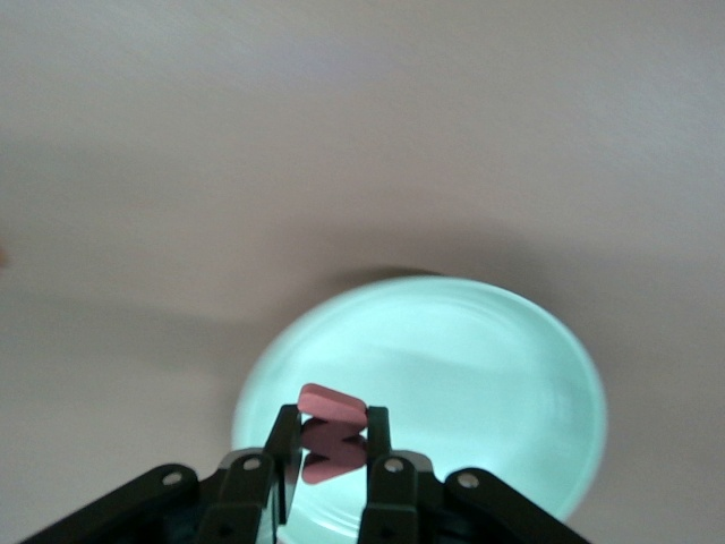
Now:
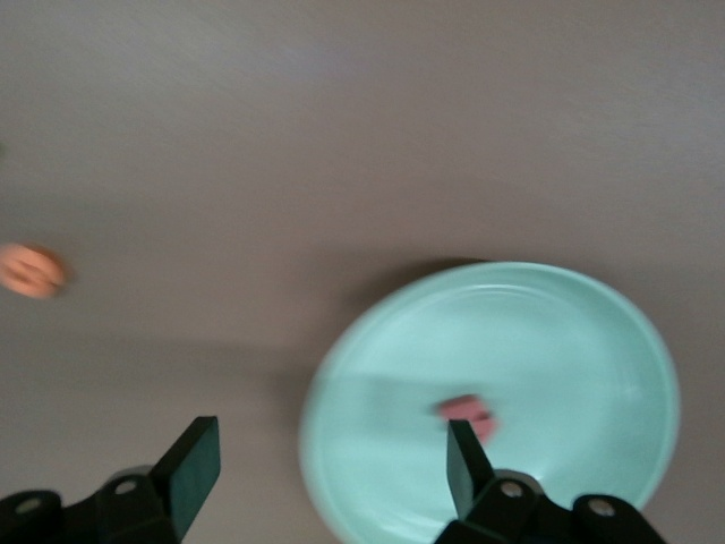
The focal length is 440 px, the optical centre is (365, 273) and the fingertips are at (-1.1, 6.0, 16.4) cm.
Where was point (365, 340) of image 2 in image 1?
[314, 332]
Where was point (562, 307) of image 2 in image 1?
[504, 324]
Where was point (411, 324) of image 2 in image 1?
[361, 324]
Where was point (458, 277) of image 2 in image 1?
[412, 287]
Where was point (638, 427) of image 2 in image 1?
[567, 444]
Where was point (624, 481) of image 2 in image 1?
[550, 491]
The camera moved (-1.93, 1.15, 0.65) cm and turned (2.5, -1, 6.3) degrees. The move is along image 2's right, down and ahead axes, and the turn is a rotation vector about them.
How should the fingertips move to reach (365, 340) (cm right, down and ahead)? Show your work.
In image 1: (314, 332)
Lens distortion: small
Without the rotation = (314, 332) rotated by (-2.5, 1, -6.3) degrees = (329, 356)
Disparity in x = 329 - 365 = -36 px
Pixels from centre = 329 - 365 = -36 px
Depth = (focal length × move right - pixels from centre × move ahead) / disparity = (440 × (-1.93) - (-36) × 0.65) / (-36) = (-849.2 - (-23.4)) / (-36) = -825.8 / (-36) = 22.9 cm
Right of the camera = (x - centre x) × depth / focal length = (365 - 365) × 22.9 / 440 = 0.0 cm
Down from the camera = (y - centre y) × depth / focal length = (340 - 273) × 22.9 / 440 = 3.5 cm
Offset = (right, down, depth) - fingertips = (0.0, 3.5, 22.9) - (-1.1, 6.0, 16.4) = (1.1, -2.5, 6.5) cm
Would the fingertips close on that exact spot? no
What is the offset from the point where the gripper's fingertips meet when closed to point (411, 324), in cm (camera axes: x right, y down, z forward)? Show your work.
In image 1: (361, 324)
Lens distortion: small
Without the rotation = (361, 324) rotated by (-2.5, 1, -6.3) degrees = (375, 343)
Disparity in x = 375 - 411 = -36 px
Pixels from centre = 375 - 365 = 10 px
Depth = (focal length × move right - pixels from centre × move ahead) / disparity = (440 × (-1.93) - 10 × 0.65) / (-36) = (-849.2 - 6.5) / (-36) = -855.7 / (-36) = 23.8 cm
Right of the camera = (x - centre x) × depth / focal length = (411 - 365) × 23.8 / 440 = 2.5 cm
Down from the camera = (y - centre y) × depth / focal length = (324 - 273) × 23.8 / 440 = 2.8 cm
Offset = (right, down, depth) - fingertips = (2.5, 2.8, 23.8) - (-1.1, 6.0, 16.4) = (3.6, -3.2, 7.4) cm
Would the fingertips close on that exact spot? no
